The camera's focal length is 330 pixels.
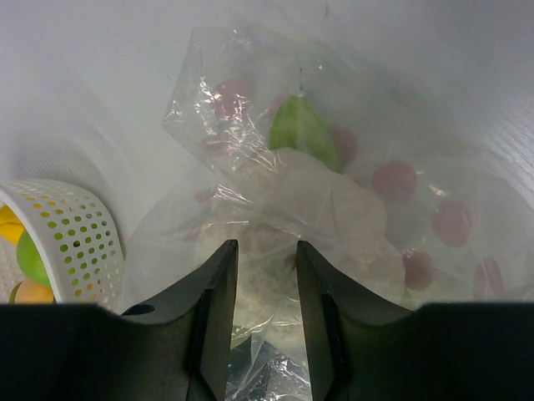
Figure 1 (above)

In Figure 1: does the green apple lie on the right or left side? left
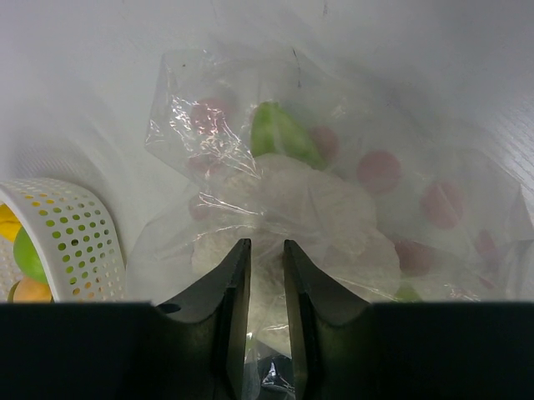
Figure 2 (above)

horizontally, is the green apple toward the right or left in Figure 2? left
